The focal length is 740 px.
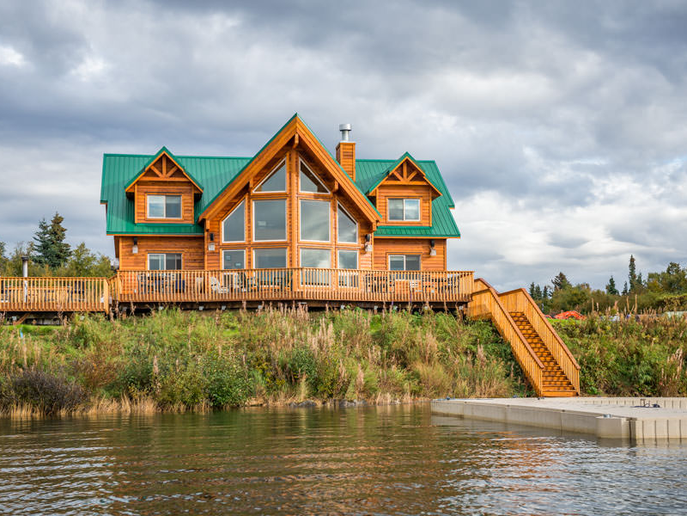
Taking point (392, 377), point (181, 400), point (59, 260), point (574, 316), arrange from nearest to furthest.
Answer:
1. point (181, 400)
2. point (392, 377)
3. point (574, 316)
4. point (59, 260)

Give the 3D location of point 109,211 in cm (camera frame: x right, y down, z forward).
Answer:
(-1073, -215, 3356)

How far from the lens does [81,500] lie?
747cm

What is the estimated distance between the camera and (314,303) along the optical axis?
96.7 ft

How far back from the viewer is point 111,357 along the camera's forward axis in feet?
70.8

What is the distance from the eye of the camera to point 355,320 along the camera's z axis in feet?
88.5

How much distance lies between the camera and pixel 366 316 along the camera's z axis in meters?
27.9

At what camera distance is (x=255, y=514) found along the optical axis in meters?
6.70

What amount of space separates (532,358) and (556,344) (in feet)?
3.69

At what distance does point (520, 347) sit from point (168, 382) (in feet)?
37.2

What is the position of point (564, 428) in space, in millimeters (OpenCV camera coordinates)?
(4205, 3243, 14115)

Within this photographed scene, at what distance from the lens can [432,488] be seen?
7924 millimetres

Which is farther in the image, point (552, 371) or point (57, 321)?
point (57, 321)

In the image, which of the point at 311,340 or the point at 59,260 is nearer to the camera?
the point at 311,340

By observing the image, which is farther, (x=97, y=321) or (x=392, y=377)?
(x=97, y=321)

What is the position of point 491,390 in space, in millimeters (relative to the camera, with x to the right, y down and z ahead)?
(4453, 3965, 22271)

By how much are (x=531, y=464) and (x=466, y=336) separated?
1649cm

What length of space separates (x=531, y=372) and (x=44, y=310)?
57.7 ft

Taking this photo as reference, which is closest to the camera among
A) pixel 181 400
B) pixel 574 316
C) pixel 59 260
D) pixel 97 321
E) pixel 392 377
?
pixel 181 400

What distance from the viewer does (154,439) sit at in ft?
40.5

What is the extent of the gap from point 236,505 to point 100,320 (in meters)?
20.5

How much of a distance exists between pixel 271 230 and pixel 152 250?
5.76 m

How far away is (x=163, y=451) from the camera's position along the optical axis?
1081 centimetres
